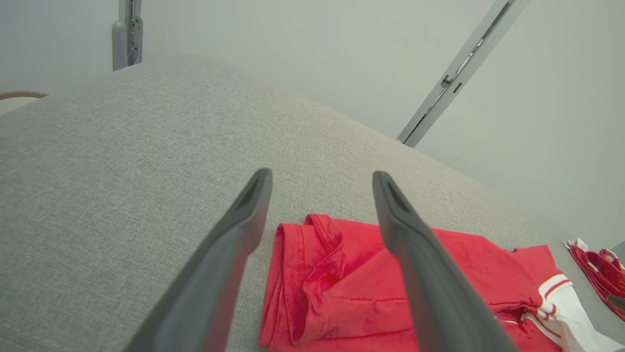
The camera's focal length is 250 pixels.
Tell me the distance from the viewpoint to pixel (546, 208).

37.0 inches.

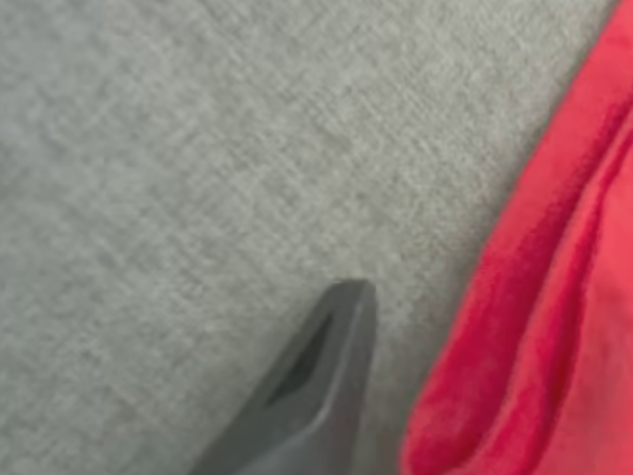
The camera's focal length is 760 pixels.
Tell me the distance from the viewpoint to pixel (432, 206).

4.4 inches.

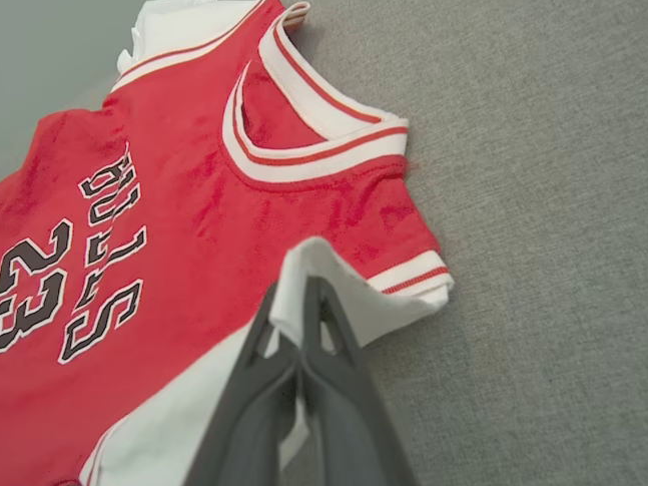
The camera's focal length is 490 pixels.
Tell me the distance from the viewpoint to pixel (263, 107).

11.0 inches.

